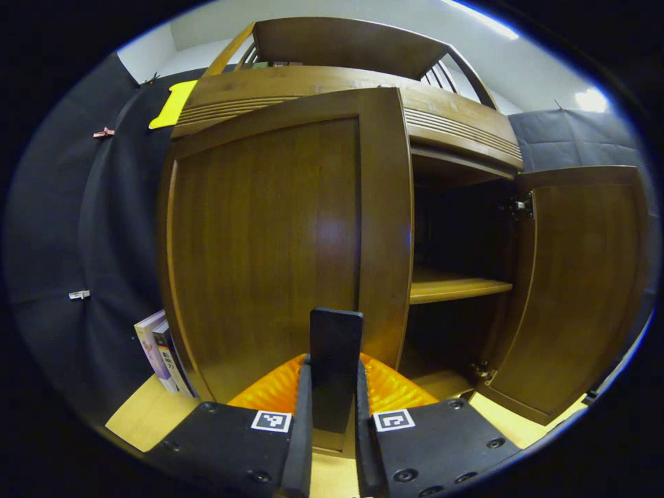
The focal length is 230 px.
Operator: Estimate the true distance between the shoe cabinet at pixel (440, 125) and point (464, 137). (in cm) Tell me briefly.
Robot: Around 4.0 centimeters.
Operator: Estimate the true distance between point (445, 120) and point (308, 143). (in cm) Tell me briefly.
Robot: Around 22.1 centimeters.
Operator: Estimate the true distance between point (232, 366) and point (303, 283). (in cm) Tell me briefly.
Robot: Around 15.4 centimeters.
Operator: Estimate the true distance between point (332, 316) and point (490, 380). (in cm) Tell me briefly.
Robot: Around 45.8 centimeters.
Operator: Depth reading at point (445, 120)? (in cm) Tell me briefly.
Robot: Around 22.8 centimeters.
Operator: From where the camera sits, does the shoe cabinet at pixel (440, 125) lie nearer than point (303, 283)? Yes or no?
Robot: no
Operator: Is point (464, 137) further away from the camera than point (332, 316)? Yes or no?
Robot: yes
